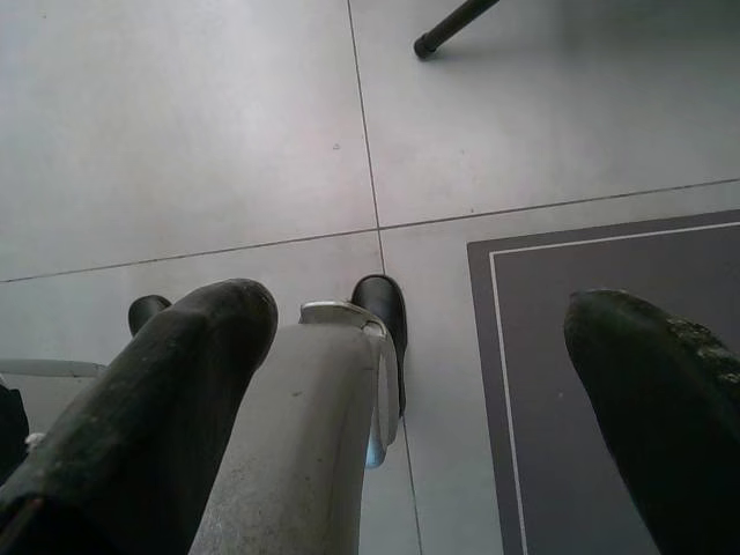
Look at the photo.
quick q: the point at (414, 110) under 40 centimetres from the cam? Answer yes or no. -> No
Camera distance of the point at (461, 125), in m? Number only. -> 0.587
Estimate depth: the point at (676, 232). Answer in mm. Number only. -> 579
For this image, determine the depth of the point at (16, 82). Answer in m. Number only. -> 0.625
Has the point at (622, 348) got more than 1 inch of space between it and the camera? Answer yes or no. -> Yes
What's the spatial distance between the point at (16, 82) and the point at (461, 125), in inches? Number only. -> 23.3
